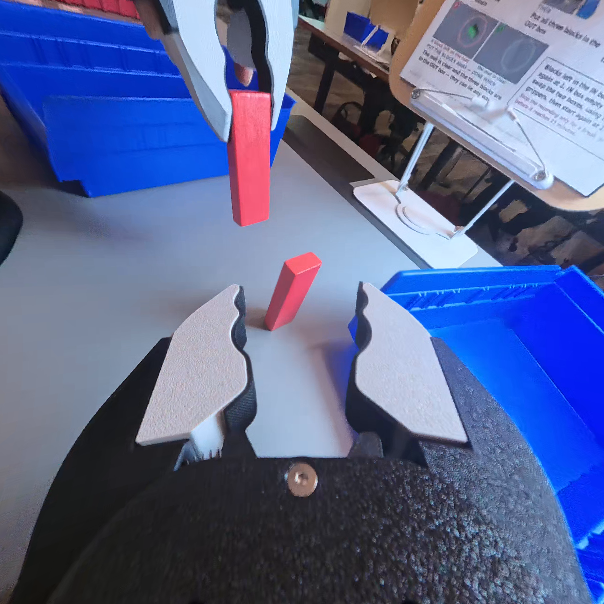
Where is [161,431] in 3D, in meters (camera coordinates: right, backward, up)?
(-0.034, -0.062, -0.032)

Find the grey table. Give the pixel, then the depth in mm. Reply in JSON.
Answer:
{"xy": [98, 294], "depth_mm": 228}

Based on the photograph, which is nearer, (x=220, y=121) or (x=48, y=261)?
(x=220, y=121)

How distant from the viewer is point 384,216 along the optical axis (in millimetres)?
445

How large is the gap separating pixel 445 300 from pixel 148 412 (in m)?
0.28

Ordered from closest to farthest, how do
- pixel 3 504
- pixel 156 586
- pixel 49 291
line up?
pixel 156 586
pixel 3 504
pixel 49 291

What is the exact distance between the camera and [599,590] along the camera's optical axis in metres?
0.14

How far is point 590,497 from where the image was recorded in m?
0.22

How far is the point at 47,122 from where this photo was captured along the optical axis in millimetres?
213

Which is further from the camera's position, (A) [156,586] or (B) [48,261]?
(B) [48,261]

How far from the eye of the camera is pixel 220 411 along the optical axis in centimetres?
6.6

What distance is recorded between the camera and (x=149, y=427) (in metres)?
0.06

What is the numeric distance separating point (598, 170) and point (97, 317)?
1.701ft

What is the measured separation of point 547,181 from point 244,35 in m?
0.34

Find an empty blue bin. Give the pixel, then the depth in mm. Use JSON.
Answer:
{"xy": [490, 327], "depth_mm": 358}

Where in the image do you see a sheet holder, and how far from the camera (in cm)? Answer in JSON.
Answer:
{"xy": [466, 140], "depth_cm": 32.9}

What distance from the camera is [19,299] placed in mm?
207

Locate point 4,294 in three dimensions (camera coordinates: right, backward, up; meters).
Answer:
(-0.242, -0.206, 0.006)

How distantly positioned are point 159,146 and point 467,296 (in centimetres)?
38.2

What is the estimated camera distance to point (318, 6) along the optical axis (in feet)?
16.08

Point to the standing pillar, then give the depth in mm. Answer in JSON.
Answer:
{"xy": [292, 291], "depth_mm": 206}
